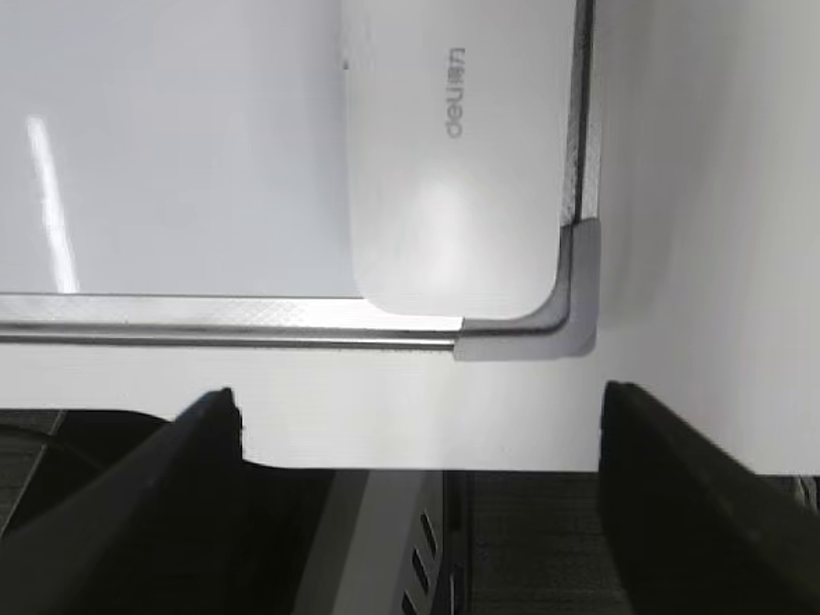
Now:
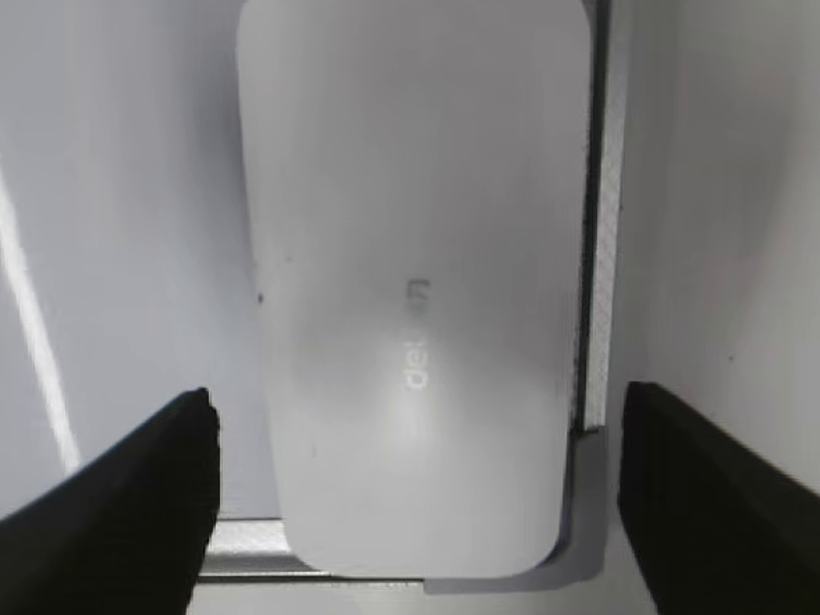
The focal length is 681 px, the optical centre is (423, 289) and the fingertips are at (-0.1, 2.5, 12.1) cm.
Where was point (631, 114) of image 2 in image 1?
out of view
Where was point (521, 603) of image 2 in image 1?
[528, 373]
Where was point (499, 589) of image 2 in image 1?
[509, 349]
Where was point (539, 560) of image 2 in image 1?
[540, 303]
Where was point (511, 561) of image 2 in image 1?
[518, 295]
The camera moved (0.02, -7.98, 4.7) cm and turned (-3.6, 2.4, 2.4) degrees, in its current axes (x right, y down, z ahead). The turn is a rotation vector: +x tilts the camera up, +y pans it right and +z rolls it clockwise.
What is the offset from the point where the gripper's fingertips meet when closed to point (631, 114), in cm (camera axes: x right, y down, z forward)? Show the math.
In image 1: out of view, so can't triangulate
Depth by eye ~ 16.6 cm
Right of the camera = (x - centre x) * depth / focal length = (631 - 423) * 16.6 / 681 = 5.1 cm
Down from the camera = (y - centre y) * depth / focal length = (114 - 289) * 16.6 / 681 = -4.3 cm
Offset = (right, down, depth) - fingertips = (5.1, -4.3, 16.6) - (-0.1, 2.5, 12.1) = (5.2, -6.8, 4.5) cm
Between the fingers? no
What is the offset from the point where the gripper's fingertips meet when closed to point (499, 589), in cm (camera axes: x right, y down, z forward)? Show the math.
In image 1: (509, 349)
Lens distortion: small
Without the rotation = (509, 349) rotated by (3.6, -2.4, -2.4) degrees = (481, 303)
Parallax in y = 303 - 589 = -286 px
Pixels from centre = 303 - 289 = 14 px
Depth = (focal length * move down - pixels from centre * move ahead) / parallax = (681 * (-7.98) - 14 * 4.7) / (-286) = (-5434.38 - 65.8) / (-286) = -5500.18 / (-286) = 19.2 cm
Right of the camera = (x - centre x) * depth / focal length = (499 - 423) * 19.2 / 681 = 2.1 cm
Down from the camera = (y - centre y) * depth / focal length = (589 - 289) * 19.2 / 681 = 8.5 cm
Offset = (right, down, depth) - fingertips = (2.1, 8.5, 19.2) - (-0.1, 2.5, 12.1) = (2.2, 6.0, 7.1) cm
Between the fingers? no
